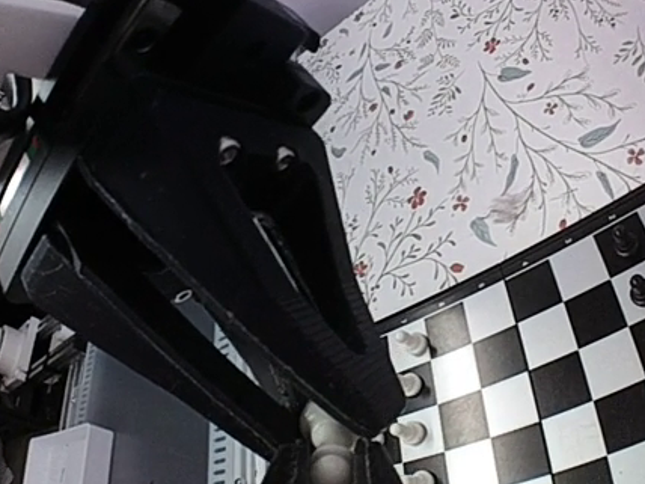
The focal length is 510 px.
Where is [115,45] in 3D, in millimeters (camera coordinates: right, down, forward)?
(-42, -39, 92)

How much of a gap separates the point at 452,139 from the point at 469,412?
0.759 ft

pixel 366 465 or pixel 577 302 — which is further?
pixel 577 302

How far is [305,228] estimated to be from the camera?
0.121 m

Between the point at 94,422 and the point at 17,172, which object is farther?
the point at 94,422

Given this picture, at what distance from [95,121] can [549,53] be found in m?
0.395

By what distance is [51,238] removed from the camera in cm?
9.7

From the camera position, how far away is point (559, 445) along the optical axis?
245 mm

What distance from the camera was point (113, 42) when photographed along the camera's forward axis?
9.2 centimetres

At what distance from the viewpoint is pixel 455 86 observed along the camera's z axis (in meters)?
0.443

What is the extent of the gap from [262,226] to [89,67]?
55mm

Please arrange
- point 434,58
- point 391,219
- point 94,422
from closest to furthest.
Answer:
point 391,219 < point 434,58 < point 94,422

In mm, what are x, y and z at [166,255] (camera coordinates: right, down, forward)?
(-27, 3, 88)

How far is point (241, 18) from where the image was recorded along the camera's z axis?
0.103 m

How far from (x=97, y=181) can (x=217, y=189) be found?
22 mm

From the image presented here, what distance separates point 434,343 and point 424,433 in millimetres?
61

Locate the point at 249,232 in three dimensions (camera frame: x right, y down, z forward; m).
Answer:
(-0.013, -0.002, 0.093)

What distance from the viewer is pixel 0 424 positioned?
0.938 metres

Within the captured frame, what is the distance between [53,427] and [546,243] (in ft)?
2.873

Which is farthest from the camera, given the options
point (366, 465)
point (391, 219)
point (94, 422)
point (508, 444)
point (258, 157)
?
point (94, 422)

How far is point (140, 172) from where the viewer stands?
8.8cm

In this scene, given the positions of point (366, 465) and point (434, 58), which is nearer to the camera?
point (366, 465)

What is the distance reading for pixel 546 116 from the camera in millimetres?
360
